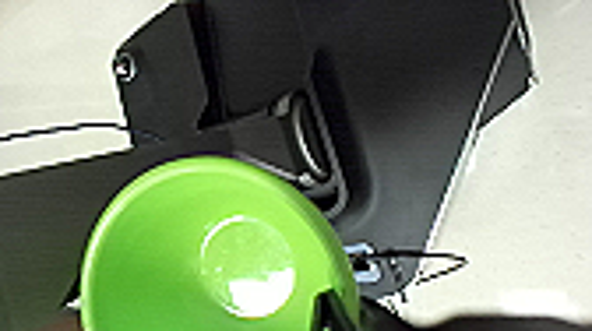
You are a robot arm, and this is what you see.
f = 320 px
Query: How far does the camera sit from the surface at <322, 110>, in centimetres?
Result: 38.2 centimetres
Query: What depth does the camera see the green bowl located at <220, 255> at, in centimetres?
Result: 18.0 centimetres
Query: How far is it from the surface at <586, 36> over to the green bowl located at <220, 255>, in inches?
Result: 26.8 inches
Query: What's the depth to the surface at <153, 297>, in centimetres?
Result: 16.4 centimetres
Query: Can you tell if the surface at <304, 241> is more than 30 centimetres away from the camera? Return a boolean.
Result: false
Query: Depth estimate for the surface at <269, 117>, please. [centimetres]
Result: 36.6 centimetres
